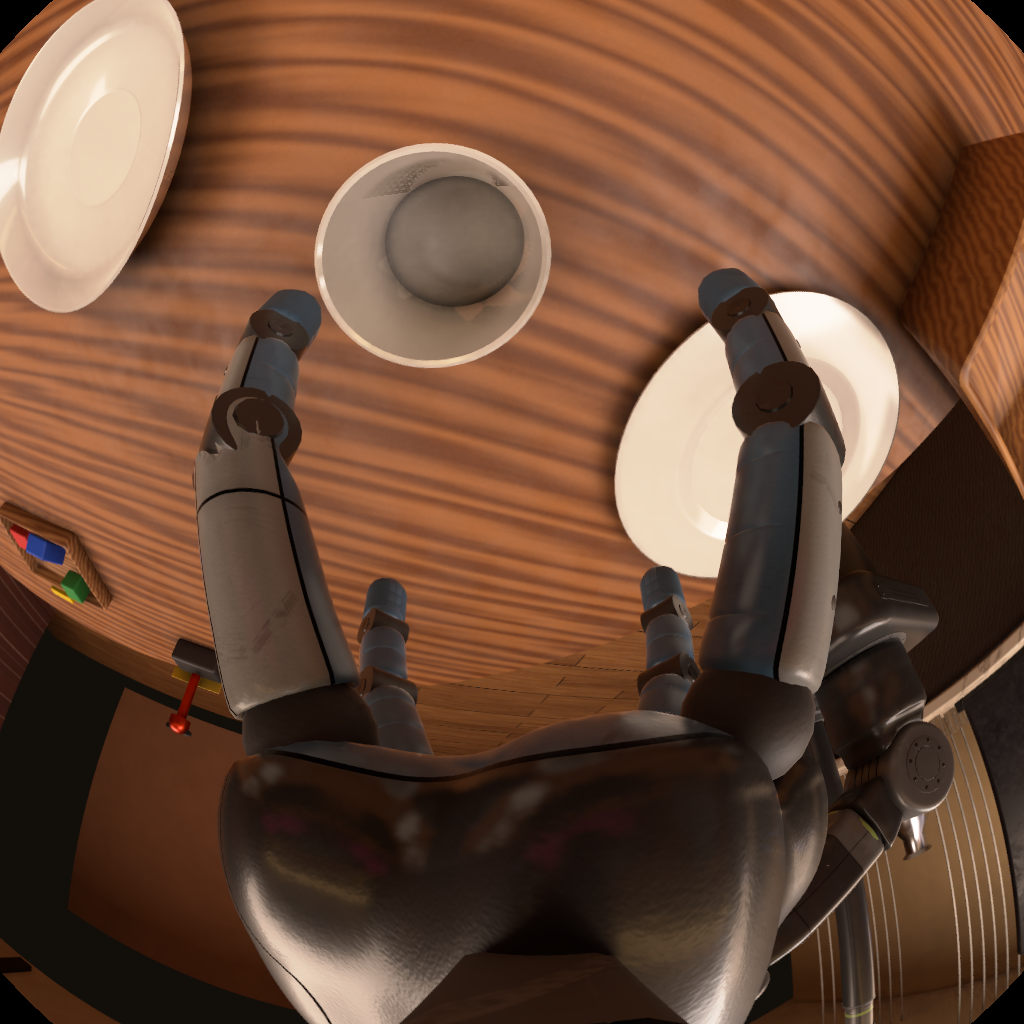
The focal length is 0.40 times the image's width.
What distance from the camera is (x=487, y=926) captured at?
0.019m

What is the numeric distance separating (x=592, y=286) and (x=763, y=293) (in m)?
0.151

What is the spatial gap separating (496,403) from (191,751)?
17.478 feet

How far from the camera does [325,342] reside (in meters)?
0.219

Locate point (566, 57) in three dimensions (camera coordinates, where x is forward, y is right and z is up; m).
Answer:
(0.113, 0.027, 0.224)

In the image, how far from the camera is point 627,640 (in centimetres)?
188.9

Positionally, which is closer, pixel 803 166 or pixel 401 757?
pixel 401 757

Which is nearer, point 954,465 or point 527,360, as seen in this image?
point 527,360

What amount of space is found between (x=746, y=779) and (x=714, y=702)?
0.018 metres

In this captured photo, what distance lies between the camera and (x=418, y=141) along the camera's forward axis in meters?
0.146

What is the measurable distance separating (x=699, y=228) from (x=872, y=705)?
0.503 meters

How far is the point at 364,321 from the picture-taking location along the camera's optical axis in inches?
5.76

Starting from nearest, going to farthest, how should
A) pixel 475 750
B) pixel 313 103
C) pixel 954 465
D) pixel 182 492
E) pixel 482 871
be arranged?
pixel 482 871 < pixel 313 103 < pixel 182 492 < pixel 954 465 < pixel 475 750

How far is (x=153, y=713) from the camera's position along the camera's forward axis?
3159mm

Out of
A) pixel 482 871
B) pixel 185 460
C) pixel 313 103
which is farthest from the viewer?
pixel 185 460

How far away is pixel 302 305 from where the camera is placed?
0.088m

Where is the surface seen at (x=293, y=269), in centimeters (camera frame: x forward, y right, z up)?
(18.6, -12.5, 13.9)

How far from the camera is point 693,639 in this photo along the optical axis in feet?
6.315

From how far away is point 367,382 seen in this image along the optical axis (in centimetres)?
23.9

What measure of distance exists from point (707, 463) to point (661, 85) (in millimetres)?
248

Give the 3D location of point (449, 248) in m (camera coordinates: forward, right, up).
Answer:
(0.180, -0.032, 0.134)

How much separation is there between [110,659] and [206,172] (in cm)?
490.3

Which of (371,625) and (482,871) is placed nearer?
(482,871)
